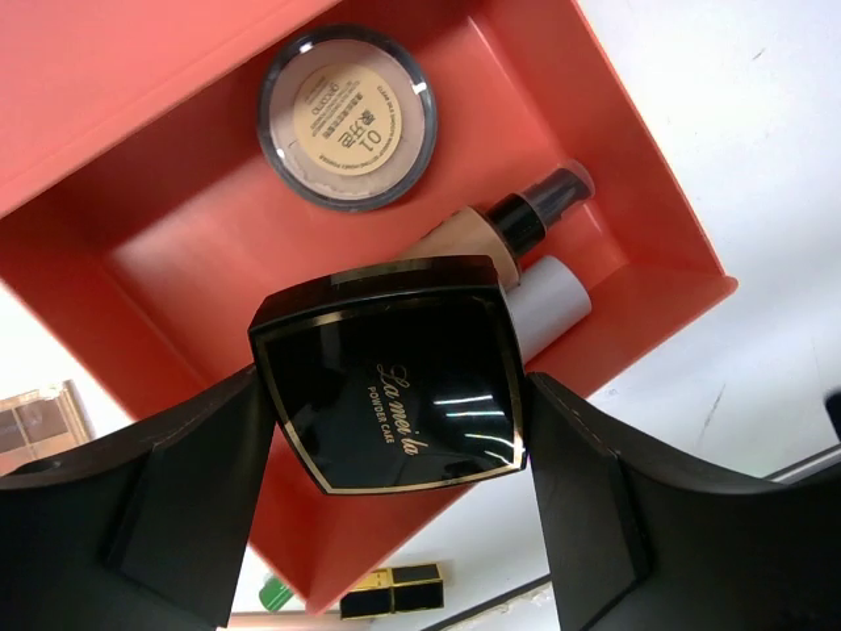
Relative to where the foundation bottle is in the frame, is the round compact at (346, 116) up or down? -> up
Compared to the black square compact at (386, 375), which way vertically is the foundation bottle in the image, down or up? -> up
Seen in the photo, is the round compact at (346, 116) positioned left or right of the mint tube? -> left
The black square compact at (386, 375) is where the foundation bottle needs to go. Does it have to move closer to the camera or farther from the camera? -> closer
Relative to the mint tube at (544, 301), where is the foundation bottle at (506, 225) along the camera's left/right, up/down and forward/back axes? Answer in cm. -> 1.6 cm left, 2.8 cm up, 0.5 cm back
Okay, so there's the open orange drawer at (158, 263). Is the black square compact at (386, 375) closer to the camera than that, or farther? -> closer
